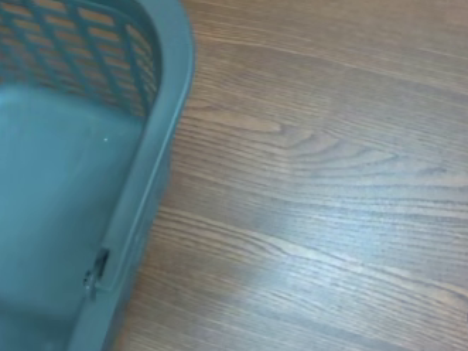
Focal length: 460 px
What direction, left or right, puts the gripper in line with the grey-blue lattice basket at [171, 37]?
left
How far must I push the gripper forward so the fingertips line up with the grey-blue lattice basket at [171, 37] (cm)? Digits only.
17.2
